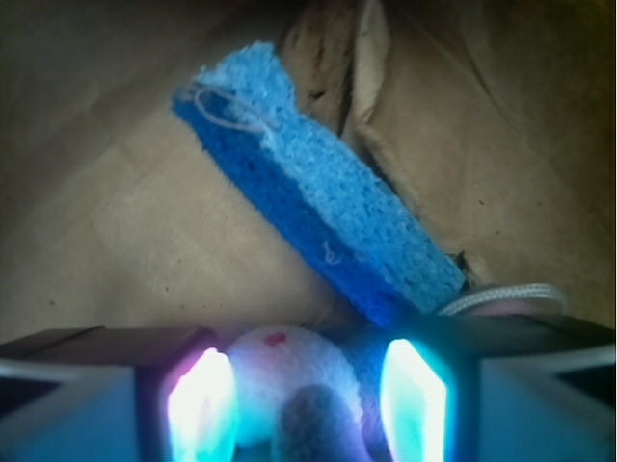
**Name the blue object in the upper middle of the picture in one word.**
Sponge

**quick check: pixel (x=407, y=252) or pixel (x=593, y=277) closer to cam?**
Pixel (x=407, y=252)

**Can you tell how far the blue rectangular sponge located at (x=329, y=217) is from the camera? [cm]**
~5.3 centimetres

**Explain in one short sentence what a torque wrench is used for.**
A torque wrench tightens bolts to a set amount of torque.

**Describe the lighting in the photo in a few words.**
Dim, with bright glare at the bottom

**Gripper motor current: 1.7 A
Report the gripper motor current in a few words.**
1.7 A

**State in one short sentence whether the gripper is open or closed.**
The gripper is open.

